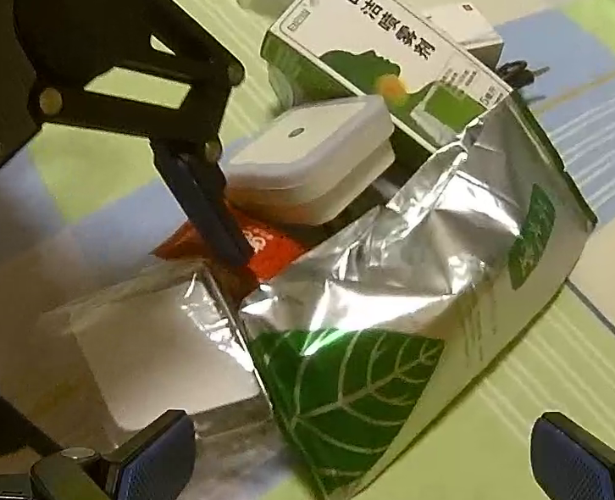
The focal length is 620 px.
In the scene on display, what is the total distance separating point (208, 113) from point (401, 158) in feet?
0.358

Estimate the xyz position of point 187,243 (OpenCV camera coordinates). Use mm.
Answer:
(-50, -3, 264)

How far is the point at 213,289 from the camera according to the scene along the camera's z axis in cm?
24.5

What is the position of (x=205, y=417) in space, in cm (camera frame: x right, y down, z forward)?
(-3.5, 5.6, 21.2)

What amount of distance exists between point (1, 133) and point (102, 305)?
8.6 centimetres

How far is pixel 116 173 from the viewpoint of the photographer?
1.005 ft

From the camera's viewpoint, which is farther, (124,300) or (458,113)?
(458,113)

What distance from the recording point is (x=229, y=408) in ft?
0.707

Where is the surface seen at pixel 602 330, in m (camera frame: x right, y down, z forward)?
(0.139, 0.037, 0.278)

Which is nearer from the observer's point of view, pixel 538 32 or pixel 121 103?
pixel 121 103

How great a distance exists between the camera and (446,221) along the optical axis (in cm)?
24.8

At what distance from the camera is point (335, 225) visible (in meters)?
0.283

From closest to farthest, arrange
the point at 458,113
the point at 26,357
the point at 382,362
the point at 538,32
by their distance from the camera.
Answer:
the point at 382,362 < the point at 26,357 < the point at 458,113 < the point at 538,32

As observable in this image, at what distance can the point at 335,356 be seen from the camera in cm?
22.0

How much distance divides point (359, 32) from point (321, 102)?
3.8 centimetres

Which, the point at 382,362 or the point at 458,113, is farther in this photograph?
the point at 458,113

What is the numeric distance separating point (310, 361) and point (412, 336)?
0.122 feet

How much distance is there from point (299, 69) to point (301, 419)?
16.5 cm

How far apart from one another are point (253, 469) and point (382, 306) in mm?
80

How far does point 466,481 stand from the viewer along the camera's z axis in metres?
0.238

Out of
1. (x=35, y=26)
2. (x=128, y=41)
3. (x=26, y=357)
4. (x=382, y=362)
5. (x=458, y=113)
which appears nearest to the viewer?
(x=35, y=26)

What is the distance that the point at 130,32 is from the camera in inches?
7.43

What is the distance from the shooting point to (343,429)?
0.730ft
